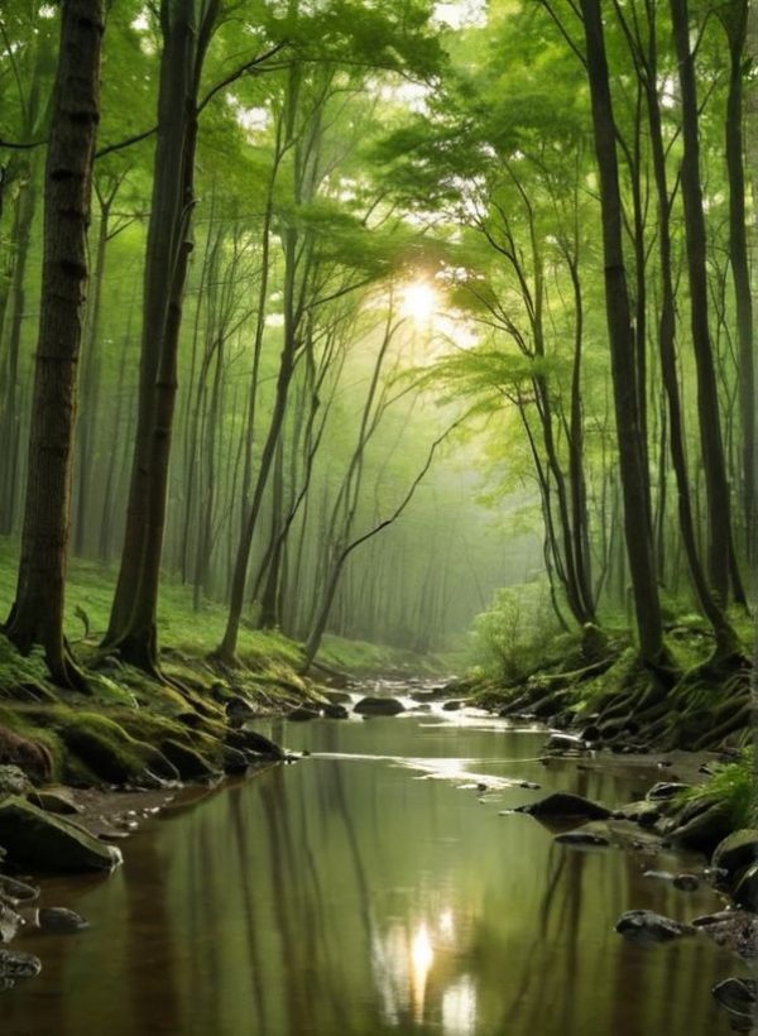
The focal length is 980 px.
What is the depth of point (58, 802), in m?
5.625
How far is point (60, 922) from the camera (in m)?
3.809
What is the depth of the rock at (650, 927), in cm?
402.7
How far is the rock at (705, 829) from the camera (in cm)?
563.3
